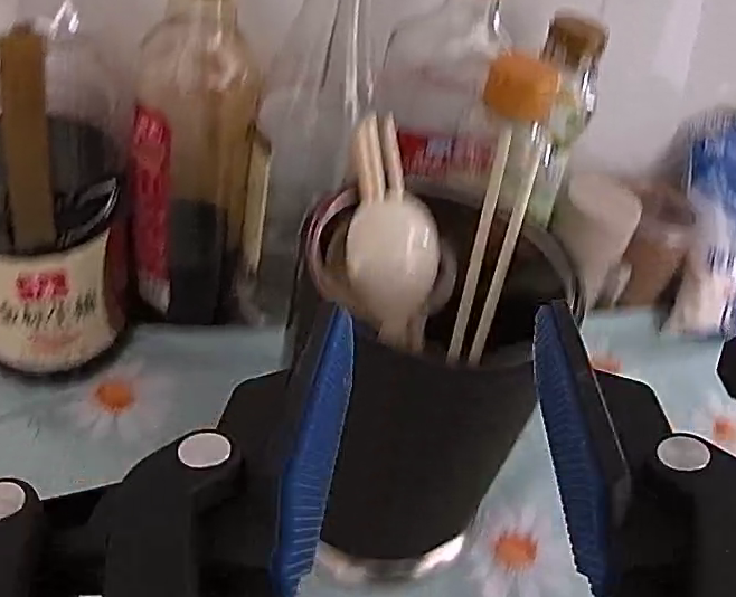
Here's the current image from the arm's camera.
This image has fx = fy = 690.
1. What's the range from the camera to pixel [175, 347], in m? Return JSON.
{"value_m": 0.398}
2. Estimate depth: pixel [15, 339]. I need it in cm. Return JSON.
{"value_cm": 32.7}
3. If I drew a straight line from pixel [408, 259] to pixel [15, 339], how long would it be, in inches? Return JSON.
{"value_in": 8.3}
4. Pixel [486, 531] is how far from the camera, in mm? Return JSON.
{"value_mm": 348}
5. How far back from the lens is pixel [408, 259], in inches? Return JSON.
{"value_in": 10.6}
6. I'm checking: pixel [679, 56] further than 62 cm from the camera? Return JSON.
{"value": false}
